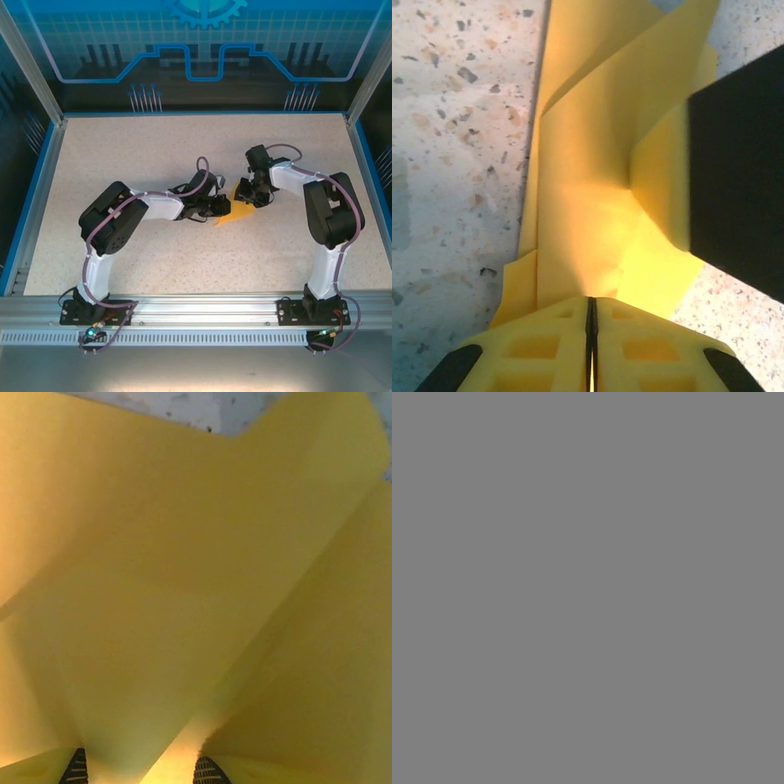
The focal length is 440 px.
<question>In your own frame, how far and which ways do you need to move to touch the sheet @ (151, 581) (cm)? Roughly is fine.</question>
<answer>Move 0 centimeters to the right, 4 centimeters up and 0 centimeters forward.</answer>
